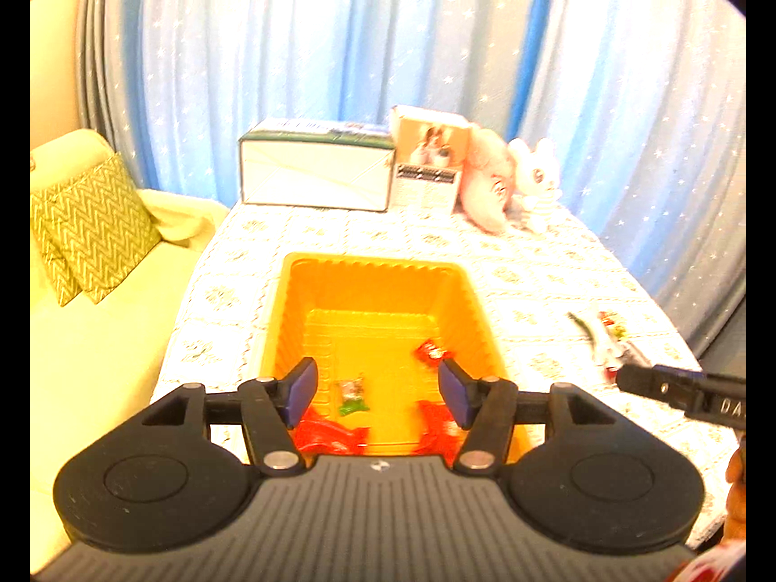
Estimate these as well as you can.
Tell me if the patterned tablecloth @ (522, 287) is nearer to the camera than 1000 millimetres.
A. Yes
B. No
A
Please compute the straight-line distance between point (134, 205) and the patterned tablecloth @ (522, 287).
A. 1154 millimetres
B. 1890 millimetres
A
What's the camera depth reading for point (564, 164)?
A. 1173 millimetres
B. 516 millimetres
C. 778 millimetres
C
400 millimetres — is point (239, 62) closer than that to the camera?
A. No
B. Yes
A
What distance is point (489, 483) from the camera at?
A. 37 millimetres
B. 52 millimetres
B
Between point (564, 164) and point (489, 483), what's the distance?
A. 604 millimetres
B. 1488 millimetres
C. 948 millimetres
C
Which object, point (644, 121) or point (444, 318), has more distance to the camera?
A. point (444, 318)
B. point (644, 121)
B
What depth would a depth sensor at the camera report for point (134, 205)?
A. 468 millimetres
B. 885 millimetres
B
